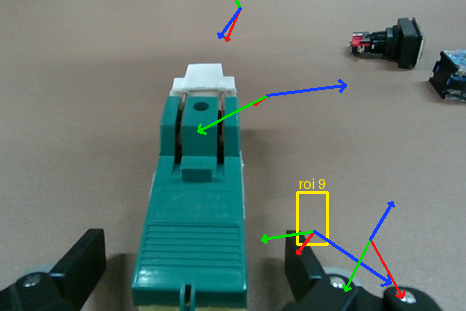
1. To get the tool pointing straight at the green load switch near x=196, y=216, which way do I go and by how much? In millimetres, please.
2 mm to the right and 29 mm up.
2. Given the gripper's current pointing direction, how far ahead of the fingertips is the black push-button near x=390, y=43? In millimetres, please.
About 152 mm.
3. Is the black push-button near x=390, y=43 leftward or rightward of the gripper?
Right.
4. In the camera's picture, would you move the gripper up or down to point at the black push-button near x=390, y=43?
Up.
